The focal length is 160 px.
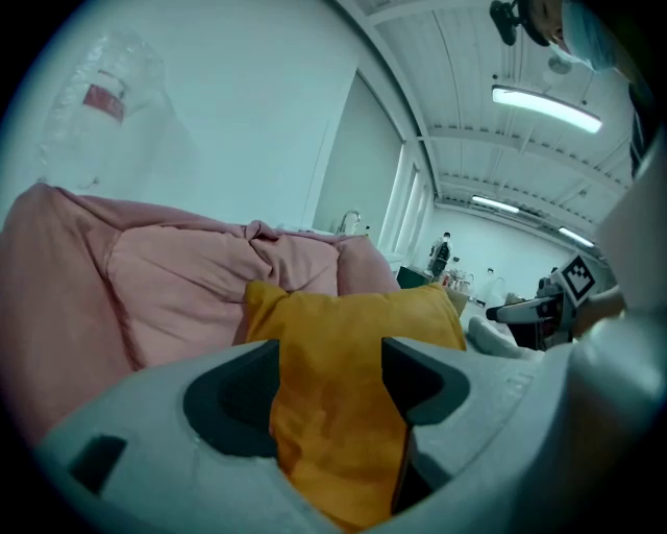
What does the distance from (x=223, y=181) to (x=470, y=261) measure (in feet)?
17.944

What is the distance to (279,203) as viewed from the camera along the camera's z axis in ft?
2.803

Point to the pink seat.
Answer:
(156, 281)

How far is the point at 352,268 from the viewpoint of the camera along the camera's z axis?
37.1cm

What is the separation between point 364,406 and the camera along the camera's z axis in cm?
12.7

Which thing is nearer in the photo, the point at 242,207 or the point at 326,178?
the point at 242,207

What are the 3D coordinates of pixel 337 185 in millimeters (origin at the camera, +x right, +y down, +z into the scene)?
(34, -697, 1319)

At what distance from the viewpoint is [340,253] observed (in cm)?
37.9

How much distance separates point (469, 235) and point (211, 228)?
544.1 centimetres

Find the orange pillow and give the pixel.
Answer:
[339,417]

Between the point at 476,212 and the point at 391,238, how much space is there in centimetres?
356.9

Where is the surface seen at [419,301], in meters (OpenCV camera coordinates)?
(0.140, 0.063, 0.234)

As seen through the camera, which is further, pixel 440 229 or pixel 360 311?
pixel 440 229

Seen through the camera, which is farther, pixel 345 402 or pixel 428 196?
pixel 428 196

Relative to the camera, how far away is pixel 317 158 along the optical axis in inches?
36.23

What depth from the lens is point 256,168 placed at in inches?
26.87

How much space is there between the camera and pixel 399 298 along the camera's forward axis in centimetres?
23.0

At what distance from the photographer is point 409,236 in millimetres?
3290

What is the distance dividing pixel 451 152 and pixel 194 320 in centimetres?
387.2
